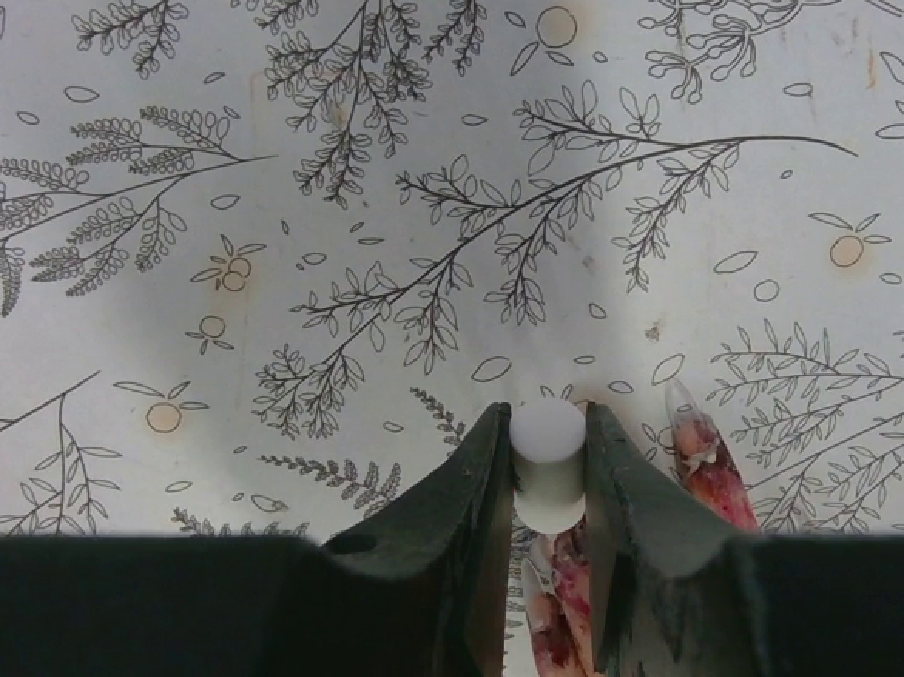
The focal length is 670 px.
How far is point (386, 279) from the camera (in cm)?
16.1
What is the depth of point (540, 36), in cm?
15.0
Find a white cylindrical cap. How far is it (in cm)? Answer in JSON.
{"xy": [548, 423], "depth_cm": 12.9}
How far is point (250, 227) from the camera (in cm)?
15.6
